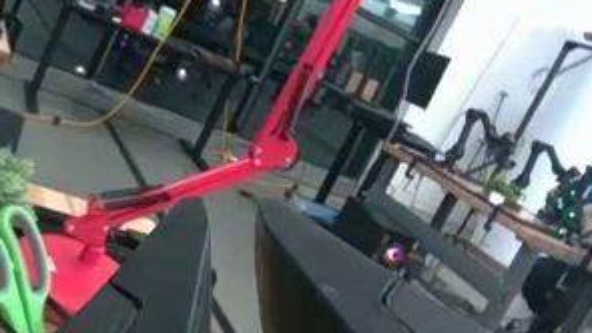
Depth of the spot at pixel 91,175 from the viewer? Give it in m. 3.48
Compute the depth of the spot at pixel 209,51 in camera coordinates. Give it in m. 4.88
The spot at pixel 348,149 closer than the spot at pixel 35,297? No.
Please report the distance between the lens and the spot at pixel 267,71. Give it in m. 4.93
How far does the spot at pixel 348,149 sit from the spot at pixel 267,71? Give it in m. 0.85
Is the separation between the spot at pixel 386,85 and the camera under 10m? Yes.
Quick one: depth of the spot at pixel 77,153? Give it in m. 3.72
